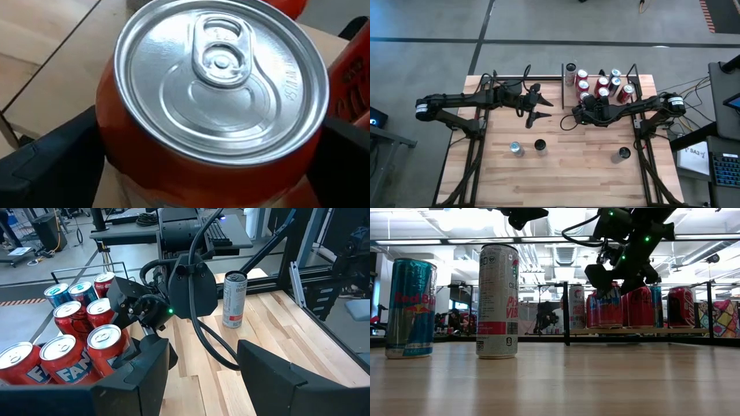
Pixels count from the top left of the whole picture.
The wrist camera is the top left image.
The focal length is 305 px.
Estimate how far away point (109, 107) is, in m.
0.078
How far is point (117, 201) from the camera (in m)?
0.211
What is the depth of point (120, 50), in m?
0.077
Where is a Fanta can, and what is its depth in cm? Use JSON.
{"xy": [208, 119], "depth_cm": 7.0}
